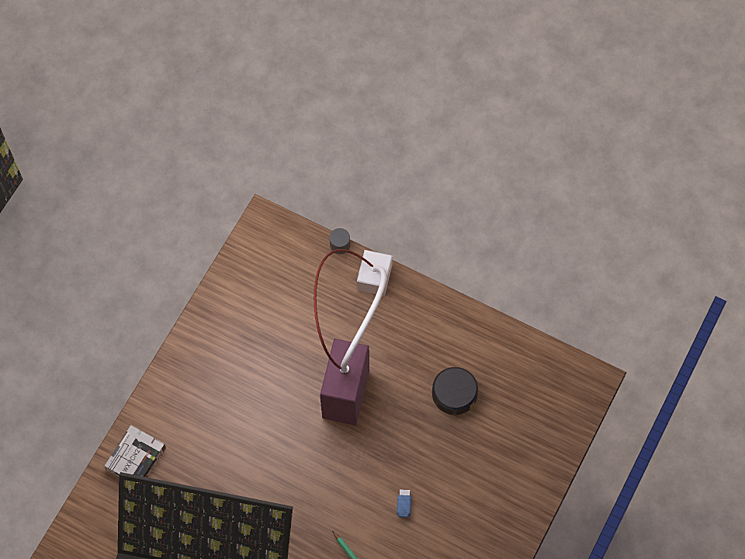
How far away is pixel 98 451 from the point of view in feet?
10.121

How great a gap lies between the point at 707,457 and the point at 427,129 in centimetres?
108.3

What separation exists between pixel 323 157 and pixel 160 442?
1.336 m

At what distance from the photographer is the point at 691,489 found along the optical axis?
152.77 inches

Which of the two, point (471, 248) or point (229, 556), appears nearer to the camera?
point (229, 556)

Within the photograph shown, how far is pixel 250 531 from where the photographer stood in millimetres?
2910

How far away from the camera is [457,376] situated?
3102mm

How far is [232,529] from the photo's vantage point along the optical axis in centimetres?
291.5

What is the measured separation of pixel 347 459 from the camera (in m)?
3.077

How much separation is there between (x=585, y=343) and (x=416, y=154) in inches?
25.61

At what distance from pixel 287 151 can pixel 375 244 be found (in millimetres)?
343

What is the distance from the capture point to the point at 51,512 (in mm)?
3866

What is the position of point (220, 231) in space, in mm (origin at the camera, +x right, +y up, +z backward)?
(-378, 118, -4145)

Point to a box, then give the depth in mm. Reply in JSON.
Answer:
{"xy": [135, 453], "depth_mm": 3055}

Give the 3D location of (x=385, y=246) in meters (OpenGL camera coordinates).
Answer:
(0.032, 0.082, -4.127)

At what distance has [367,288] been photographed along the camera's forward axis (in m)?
3.186

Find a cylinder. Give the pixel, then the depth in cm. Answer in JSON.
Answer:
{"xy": [339, 240], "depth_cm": 321.1}

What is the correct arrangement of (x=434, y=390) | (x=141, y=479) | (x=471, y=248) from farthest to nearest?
1. (x=471, y=248)
2. (x=434, y=390)
3. (x=141, y=479)
